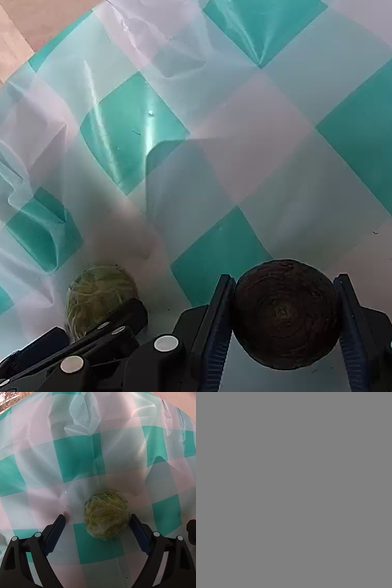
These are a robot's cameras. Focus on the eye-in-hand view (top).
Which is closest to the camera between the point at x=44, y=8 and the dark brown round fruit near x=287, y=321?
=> dark brown round fruit near x=287, y=321
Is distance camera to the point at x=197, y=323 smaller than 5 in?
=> Yes.
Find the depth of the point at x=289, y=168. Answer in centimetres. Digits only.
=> 15.1
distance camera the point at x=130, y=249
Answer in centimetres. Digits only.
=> 20.8
